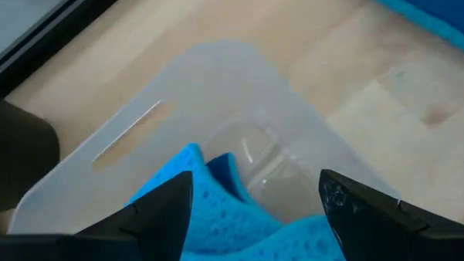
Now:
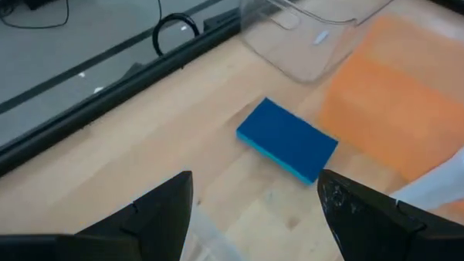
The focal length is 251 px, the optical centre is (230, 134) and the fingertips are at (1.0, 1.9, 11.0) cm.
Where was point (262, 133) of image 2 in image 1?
out of view
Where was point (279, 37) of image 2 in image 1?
out of view
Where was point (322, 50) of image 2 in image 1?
out of view
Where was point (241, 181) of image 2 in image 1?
[351, 52]
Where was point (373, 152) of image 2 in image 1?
out of view
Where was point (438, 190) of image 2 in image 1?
out of view
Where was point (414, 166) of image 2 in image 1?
out of view
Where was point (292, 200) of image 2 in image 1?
[439, 83]
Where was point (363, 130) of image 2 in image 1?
out of view
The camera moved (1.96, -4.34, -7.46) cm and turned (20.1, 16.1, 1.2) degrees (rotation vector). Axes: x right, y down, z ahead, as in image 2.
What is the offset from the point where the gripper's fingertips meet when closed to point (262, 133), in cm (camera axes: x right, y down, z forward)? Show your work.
Match in image 1: out of view, so can't triangulate
Depth ≈ 29.2 cm
Right of the camera = (x - centre x) * depth / focal length = (262 - 230) * 29.2 / 251 = 3.7 cm
Down from the camera = (y - centre y) * depth / focal length = (133 - 134) * 29.2 / 251 = -0.1 cm
From the fingertips = (right, down, depth) - fingertips = (3.7, -0.1, 29.2) - (1.0, 1.9, 11.0) = (2.7, -2.0, 18.2) cm
Is that point where the fingertips would close? no
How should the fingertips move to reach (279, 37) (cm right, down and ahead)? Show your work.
Match in image 1: out of view, so can't triangulate
Depth ≈ 32.5 cm
Right of the camera = (x - centre x) * depth / focal length = (279 - 230) * 32.5 / 251 = 6.3 cm
Down from the camera = (y - centre y) * depth / focal length = (37 - 134) * 32.5 / 251 = -12.6 cm
From the fingertips = (right, down, depth) - fingertips = (6.3, -12.6, 32.5) - (1.0, 1.9, 11.0) = (5.3, -14.5, 21.5) cm
Is that point where the fingertips would close? no
